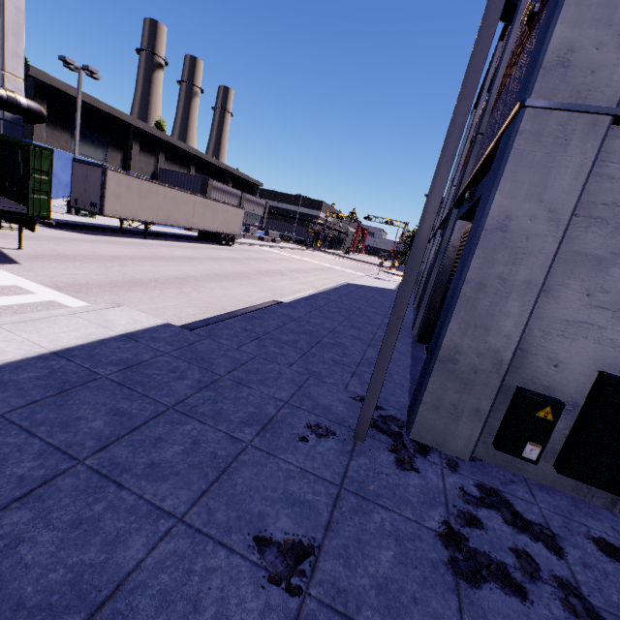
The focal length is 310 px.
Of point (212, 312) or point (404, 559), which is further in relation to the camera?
point (212, 312)

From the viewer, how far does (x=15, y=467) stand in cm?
294

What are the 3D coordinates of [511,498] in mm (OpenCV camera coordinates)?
(2708, 2538, 4176)

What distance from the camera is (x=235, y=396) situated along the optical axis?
4.97 meters

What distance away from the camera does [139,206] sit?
2023cm

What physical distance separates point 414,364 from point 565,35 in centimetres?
713

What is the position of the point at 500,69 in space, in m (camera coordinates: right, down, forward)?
(6.34, -8.02, 10.33)

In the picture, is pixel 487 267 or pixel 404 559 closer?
pixel 404 559

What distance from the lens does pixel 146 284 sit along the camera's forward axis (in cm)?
1099

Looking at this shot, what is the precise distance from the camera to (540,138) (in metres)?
3.89

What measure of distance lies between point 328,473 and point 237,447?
118cm

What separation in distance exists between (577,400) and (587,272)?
1786mm

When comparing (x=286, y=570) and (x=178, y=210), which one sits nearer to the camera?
(x=286, y=570)

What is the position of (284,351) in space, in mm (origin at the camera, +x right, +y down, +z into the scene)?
(-605, 970, 7305)

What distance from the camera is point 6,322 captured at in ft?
18.0

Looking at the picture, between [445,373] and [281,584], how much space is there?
11.1ft

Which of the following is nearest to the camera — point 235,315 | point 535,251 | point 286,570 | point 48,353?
point 286,570

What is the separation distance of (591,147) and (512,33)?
32.8ft

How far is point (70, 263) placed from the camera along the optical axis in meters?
11.2

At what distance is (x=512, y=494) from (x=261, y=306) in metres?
8.19

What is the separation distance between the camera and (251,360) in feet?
20.9

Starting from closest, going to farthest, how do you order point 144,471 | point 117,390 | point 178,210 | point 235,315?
point 144,471 < point 117,390 < point 235,315 < point 178,210

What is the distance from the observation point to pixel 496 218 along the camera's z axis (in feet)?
13.7
